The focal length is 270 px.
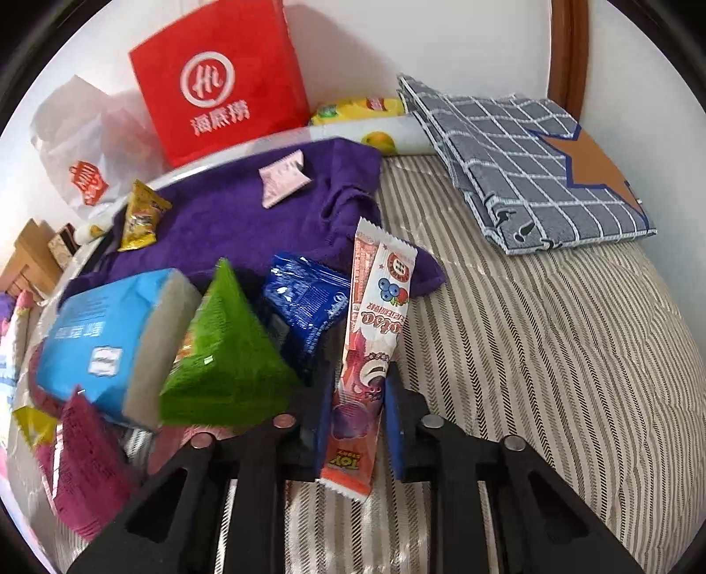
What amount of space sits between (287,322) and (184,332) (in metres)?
0.06

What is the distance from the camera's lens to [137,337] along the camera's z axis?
94 millimetres

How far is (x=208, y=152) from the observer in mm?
313

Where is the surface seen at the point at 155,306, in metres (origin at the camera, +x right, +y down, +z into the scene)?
(-0.099, 0.003, 0.106)

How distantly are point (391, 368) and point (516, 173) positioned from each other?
0.21 metres

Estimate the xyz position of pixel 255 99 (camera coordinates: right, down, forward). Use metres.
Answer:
(-0.132, -0.259, 0.260)

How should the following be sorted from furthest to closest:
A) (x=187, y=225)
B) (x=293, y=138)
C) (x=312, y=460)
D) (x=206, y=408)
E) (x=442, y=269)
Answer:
(x=293, y=138), (x=187, y=225), (x=442, y=269), (x=206, y=408), (x=312, y=460)

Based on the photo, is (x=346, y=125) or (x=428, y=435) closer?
(x=428, y=435)

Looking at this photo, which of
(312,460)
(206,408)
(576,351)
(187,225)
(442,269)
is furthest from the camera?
(187,225)

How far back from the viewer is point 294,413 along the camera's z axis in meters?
0.08

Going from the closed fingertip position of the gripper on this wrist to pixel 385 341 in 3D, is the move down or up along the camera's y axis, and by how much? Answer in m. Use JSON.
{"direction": "up", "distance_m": 0.020}

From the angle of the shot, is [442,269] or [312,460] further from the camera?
[442,269]

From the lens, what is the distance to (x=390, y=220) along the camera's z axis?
21.4 cm

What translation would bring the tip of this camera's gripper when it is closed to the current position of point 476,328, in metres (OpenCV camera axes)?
(0.066, -0.021, 0.015)

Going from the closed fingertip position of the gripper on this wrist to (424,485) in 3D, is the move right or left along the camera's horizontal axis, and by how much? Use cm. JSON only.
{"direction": "right", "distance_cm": 2.8}

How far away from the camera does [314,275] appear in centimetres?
12.8

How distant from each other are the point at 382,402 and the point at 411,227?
0.15 metres

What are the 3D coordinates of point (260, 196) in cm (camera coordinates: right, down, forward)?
(-10.1, -10.8, 25.5)

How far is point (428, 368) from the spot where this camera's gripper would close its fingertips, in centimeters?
3.5

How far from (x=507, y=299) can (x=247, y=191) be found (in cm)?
27.3

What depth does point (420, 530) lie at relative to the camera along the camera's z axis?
84 millimetres

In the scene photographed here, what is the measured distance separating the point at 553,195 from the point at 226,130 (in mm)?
397

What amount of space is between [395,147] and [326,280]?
23.3cm

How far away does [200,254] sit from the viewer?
8.40 inches

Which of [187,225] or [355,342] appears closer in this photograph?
[355,342]

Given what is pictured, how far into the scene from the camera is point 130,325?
0.10 metres

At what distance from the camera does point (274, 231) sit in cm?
21.3
